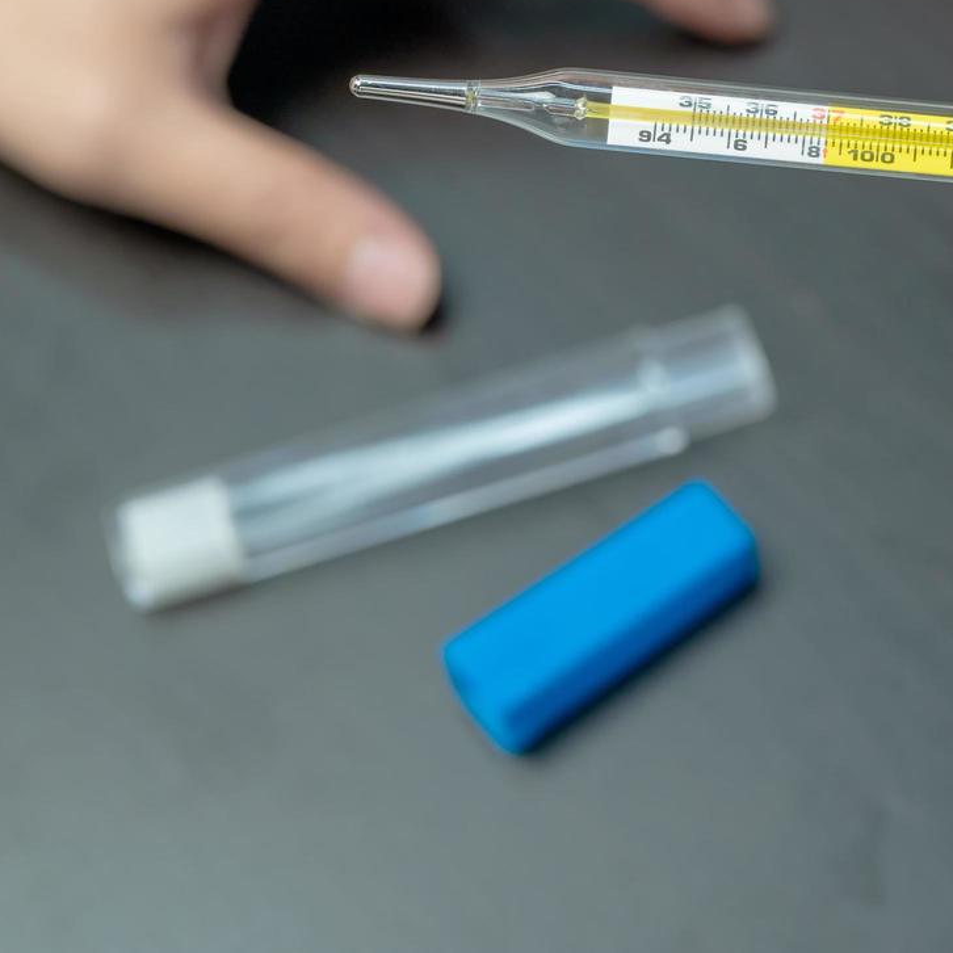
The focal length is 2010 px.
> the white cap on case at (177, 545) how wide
The real width of the white cap on case at (177, 545) is roughly 0.014 m.
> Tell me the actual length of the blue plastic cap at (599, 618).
Tip to tip, the blue plastic cap at (599, 618) measures about 0.039 m.
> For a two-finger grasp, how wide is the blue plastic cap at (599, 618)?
Edge to edge, the blue plastic cap at (599, 618) spans 0.015 m.
